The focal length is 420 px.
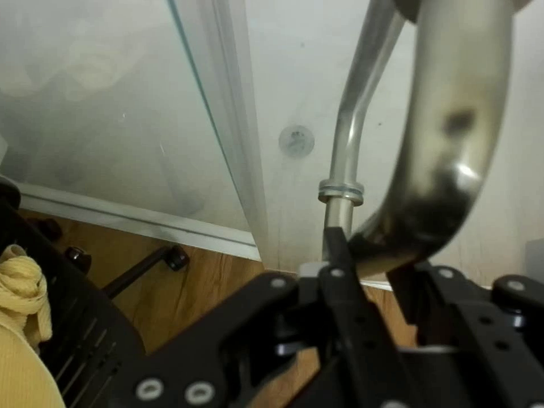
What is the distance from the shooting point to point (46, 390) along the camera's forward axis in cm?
65.2

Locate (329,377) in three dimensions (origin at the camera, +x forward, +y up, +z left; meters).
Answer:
(0.087, -0.036, -0.012)

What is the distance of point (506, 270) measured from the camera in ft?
3.74

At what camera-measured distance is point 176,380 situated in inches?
3.33

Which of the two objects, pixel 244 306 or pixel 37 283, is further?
pixel 37 283

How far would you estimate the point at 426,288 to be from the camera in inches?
4.94

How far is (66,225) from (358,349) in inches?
50.47

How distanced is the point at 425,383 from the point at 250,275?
43.65 inches

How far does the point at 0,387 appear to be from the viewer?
2.065 ft

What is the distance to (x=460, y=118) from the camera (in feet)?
0.31

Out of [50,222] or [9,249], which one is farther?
[50,222]

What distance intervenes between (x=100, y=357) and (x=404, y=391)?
74.0cm

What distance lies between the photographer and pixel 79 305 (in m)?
0.72

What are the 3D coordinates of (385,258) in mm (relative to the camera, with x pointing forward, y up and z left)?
(132, -18, -37)

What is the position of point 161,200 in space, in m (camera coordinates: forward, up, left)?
(1.265, 0.011, 0.330)

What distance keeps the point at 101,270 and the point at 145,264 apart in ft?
0.60

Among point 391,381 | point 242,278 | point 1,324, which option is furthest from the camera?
point 242,278

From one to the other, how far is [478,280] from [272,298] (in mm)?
1258

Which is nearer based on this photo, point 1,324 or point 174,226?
point 1,324

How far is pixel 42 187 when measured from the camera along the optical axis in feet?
4.09

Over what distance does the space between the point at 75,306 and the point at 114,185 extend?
55.2 cm

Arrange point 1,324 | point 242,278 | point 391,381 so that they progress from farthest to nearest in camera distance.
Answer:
1. point 242,278
2. point 1,324
3. point 391,381

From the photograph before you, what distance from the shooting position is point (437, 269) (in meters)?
0.13
